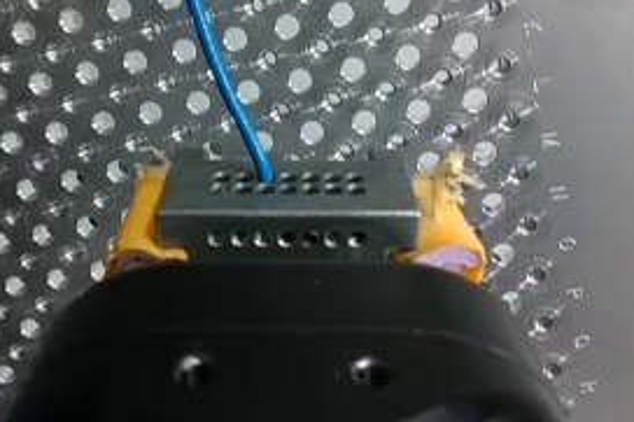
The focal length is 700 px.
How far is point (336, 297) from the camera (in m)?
0.084
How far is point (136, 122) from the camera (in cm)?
27.3
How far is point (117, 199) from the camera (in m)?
0.282
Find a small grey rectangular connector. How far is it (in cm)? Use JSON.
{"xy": [336, 211], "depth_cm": 11.6}
